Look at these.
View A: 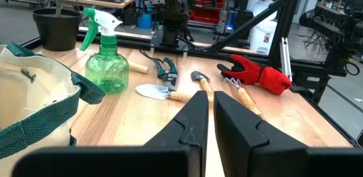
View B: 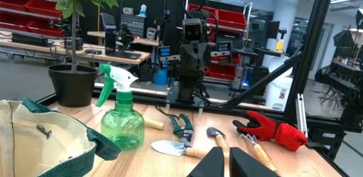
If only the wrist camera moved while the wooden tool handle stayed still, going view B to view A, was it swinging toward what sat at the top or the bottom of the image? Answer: the bottom
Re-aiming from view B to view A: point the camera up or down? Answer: down
